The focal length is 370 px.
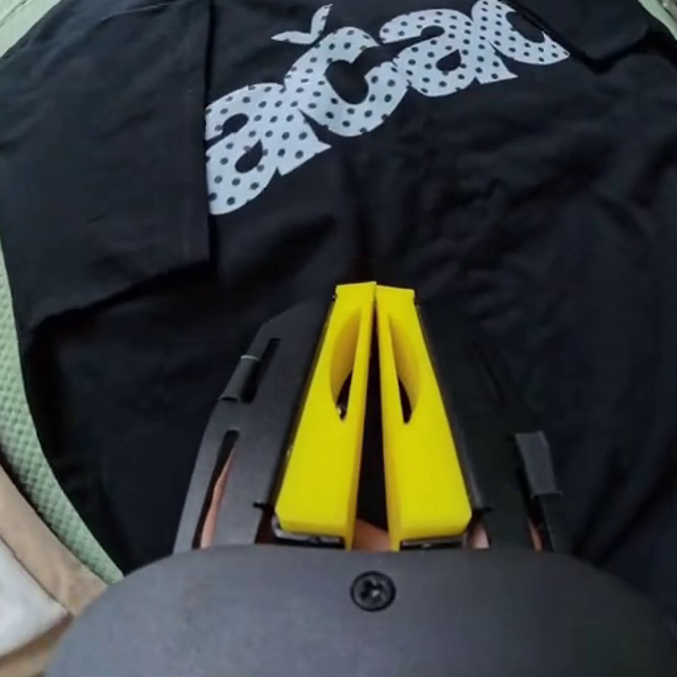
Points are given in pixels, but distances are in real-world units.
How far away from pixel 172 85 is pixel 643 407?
1.344ft

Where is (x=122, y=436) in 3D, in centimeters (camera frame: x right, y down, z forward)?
(-13.7, 6.3, 21.0)

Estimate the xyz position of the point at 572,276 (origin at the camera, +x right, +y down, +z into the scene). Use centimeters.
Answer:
(15.2, -3.9, 20.8)

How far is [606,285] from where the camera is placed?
20.5 cm

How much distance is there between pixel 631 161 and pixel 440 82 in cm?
16.3

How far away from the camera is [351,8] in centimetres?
22.1

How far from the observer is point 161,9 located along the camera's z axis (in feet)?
0.718

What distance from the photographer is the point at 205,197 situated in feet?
0.697

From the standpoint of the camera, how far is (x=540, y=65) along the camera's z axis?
0.698ft

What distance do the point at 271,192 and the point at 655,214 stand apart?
11.17 inches

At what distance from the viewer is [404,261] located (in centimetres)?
21.7

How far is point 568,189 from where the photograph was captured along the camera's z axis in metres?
0.211

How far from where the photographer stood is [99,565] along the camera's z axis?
0.644ft

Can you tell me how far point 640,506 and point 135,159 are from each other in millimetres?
441

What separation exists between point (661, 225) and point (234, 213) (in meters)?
0.312

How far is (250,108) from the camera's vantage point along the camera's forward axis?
222 millimetres

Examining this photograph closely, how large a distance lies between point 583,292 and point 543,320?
0.037 metres

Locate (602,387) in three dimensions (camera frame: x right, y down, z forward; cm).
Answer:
(17.0, 3.5, 20.1)
